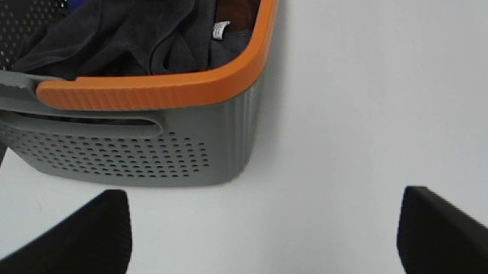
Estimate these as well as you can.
- The towel located at column 129, row 19 sits on which side of the fingers, left or right?
a: right
b: left
- b: left
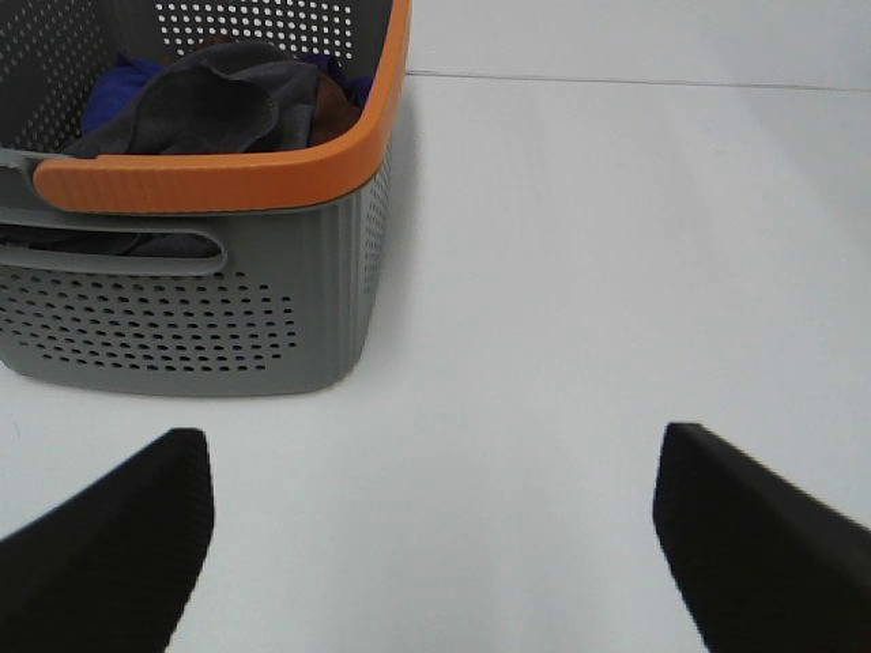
- The basket located at column 217, row 178 sits on which side of the fingers, left or right?
a: right
b: left
- b: left
